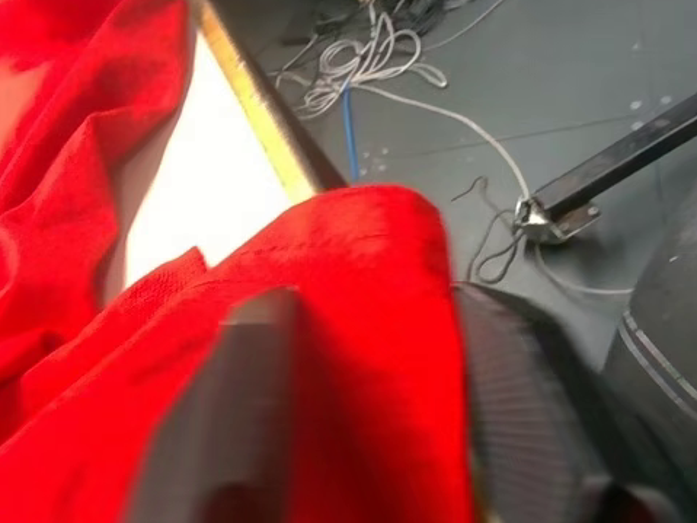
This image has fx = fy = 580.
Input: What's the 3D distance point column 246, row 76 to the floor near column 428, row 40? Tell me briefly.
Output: Between point column 246, row 76 and the floor near column 428, row 40, the distance is 123.4 cm.
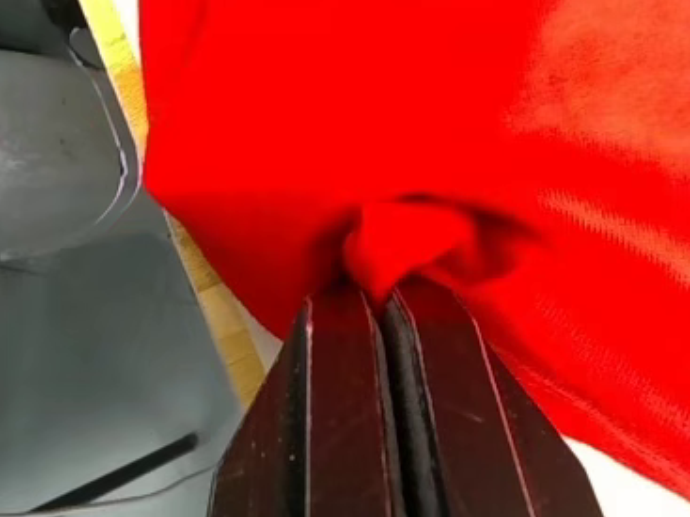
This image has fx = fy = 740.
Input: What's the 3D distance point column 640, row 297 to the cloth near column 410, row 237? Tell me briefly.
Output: Between point column 640, row 297 and the cloth near column 410, row 237, the distance is 3.2 cm.
